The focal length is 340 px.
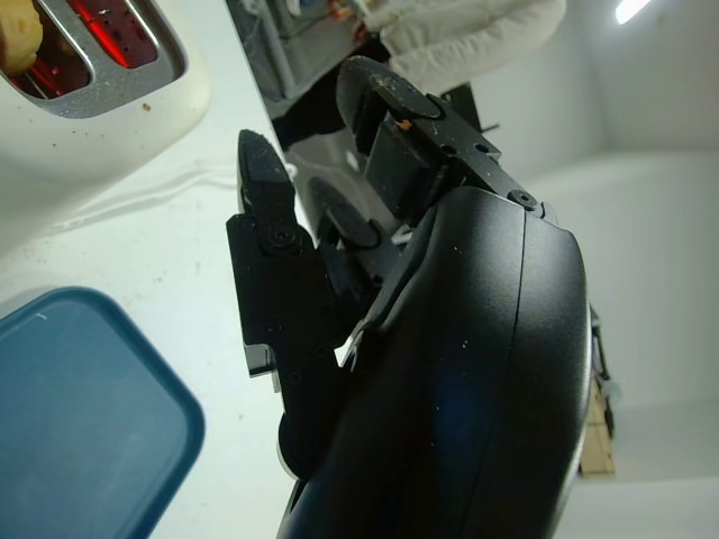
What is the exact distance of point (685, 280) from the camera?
2702 millimetres

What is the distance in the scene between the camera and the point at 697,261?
267.1 centimetres

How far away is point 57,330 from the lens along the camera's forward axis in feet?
0.705

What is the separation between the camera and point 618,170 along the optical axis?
2.804m

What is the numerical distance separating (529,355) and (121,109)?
5.60 inches

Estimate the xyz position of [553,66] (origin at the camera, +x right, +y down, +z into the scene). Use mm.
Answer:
(1832, -1754, 2973)

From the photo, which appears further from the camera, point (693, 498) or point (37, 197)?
point (693, 498)

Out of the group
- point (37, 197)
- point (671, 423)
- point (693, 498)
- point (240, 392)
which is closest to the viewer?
point (37, 197)

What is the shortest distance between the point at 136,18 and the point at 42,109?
0.086m

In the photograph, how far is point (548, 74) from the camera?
2990mm

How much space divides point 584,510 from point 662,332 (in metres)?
1.599

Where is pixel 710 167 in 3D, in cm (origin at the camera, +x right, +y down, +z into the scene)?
(291.7, -77.1, 260.9)

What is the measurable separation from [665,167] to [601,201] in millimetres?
538

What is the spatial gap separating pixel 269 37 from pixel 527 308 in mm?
2802

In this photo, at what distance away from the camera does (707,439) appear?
2.591m

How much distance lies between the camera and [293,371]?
72mm

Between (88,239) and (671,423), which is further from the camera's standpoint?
(671,423)

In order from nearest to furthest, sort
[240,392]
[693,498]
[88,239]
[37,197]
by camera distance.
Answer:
[37,197]
[88,239]
[240,392]
[693,498]

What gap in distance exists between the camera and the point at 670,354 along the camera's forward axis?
2.768 meters

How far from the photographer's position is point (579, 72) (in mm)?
2946

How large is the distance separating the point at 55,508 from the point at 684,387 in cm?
409.8

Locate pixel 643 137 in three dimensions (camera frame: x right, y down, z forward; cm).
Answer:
(257.8, -110.1, 289.0)

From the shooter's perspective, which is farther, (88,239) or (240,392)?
(240,392)
